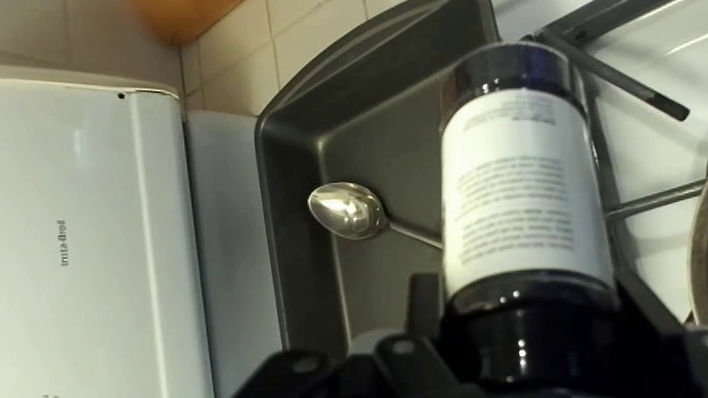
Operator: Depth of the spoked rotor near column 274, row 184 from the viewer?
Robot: can't see any spoked rotor
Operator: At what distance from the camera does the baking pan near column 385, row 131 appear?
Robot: approximately 46.7 centimeters
